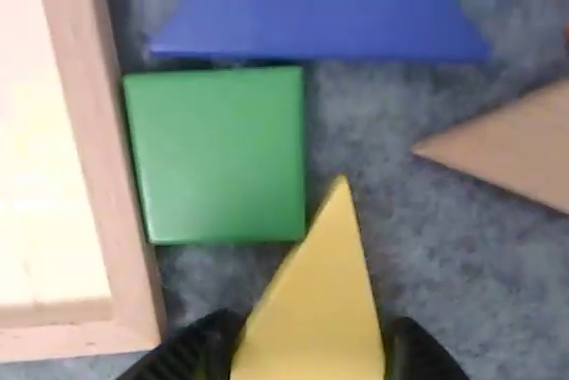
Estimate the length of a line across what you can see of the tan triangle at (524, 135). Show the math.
Real size ~ 2.1 cm
Endpoints: (504, 188), (543, 86)
Size in pixels = sqrt((543 - 504)**2 + (188 - 86)**2) = 109 px
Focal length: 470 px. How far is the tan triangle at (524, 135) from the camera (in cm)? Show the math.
Distance from the camera = focal length * real size / size in pixels = 470 * 2.1 / 109 = 9.1 cm
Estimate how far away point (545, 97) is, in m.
0.092
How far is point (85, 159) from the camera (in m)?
0.098
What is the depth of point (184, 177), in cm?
10.0
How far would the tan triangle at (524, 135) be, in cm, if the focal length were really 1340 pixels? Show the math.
Distance from the camera = focal length * real size / size in pixels = 1340 * 2.1 / 109 = 25.8 cm
